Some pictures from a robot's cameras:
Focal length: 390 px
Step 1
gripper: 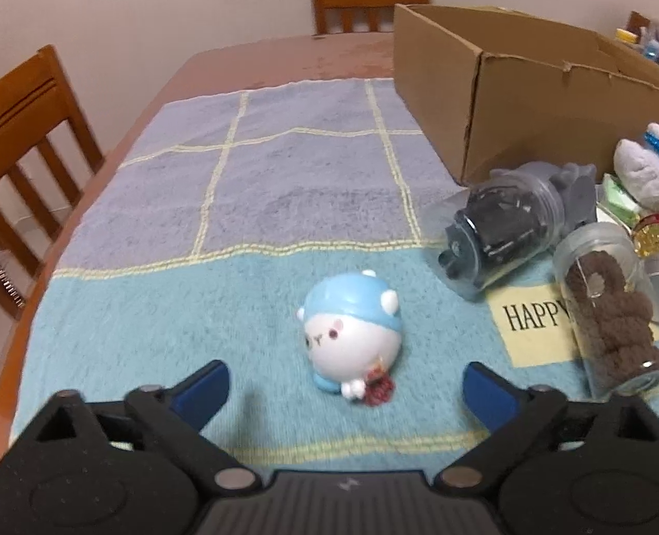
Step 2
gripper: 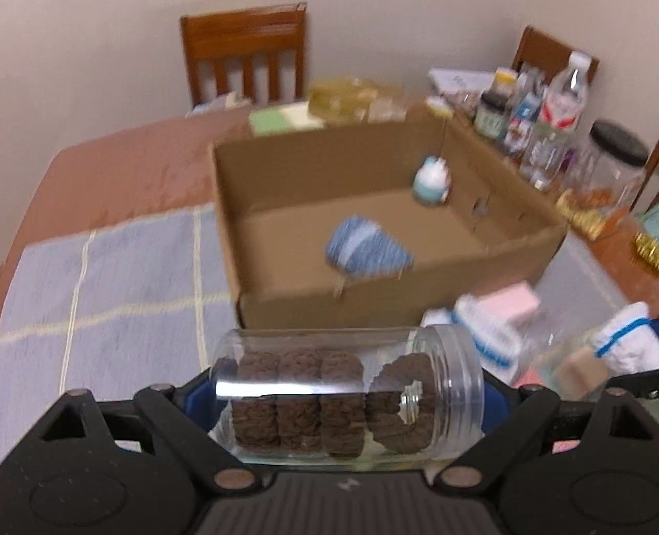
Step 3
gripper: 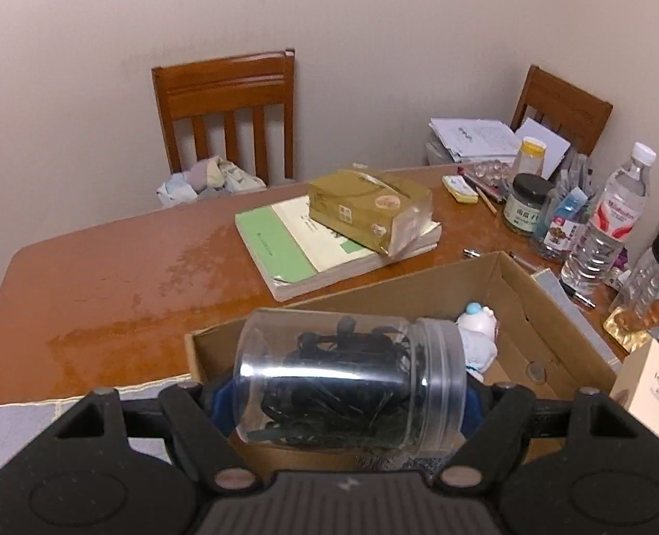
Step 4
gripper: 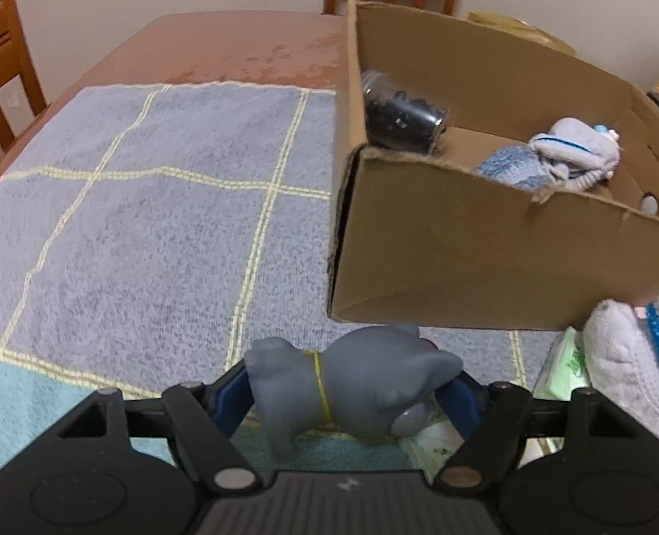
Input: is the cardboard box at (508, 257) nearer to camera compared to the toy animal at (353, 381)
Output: No.
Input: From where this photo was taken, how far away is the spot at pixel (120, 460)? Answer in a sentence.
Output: The camera is 58 millimeters from the spot at pixel (120, 460).
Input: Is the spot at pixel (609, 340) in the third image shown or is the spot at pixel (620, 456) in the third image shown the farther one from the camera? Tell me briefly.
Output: The spot at pixel (609, 340) in the third image shown.
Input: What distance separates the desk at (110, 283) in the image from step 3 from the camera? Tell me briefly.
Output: Around 448 millimeters.
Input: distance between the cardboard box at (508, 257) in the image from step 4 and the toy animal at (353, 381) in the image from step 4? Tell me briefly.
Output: Roughly 79 millimeters in a straight line.
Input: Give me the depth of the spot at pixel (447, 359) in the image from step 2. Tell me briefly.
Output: 117 millimeters.
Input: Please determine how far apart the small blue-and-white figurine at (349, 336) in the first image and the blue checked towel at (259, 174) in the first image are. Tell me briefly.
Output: Somewhere around 193 millimeters.
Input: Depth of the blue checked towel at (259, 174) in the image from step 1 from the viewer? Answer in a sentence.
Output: I'd estimate 302 millimeters.
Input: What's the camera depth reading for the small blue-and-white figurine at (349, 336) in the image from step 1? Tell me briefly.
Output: About 151 millimeters.
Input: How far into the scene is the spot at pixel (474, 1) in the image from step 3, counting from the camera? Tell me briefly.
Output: Close to 987 millimeters.
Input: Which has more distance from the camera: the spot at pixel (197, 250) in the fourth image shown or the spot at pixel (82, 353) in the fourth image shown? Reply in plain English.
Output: The spot at pixel (197, 250) in the fourth image shown, I'd say.
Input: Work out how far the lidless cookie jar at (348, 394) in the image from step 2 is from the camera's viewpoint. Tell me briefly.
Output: 112 millimeters or so.
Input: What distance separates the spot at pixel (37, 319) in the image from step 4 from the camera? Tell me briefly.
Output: Looks like 177 millimeters.
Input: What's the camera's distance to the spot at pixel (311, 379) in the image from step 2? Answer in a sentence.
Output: The depth is 114 millimeters.
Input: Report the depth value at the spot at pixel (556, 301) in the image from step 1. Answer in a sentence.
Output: The depth is 201 millimeters.
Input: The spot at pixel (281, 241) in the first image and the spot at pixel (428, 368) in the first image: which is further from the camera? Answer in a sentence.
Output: The farther one is the spot at pixel (281, 241) in the first image.
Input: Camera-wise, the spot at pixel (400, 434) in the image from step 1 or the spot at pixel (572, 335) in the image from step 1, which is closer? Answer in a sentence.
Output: The spot at pixel (400, 434) in the image from step 1 is nearer the lens.
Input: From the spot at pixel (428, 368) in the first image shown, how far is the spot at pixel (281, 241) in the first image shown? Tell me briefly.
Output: 122 millimeters or so.
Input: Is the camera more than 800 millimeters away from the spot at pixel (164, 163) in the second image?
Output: No.
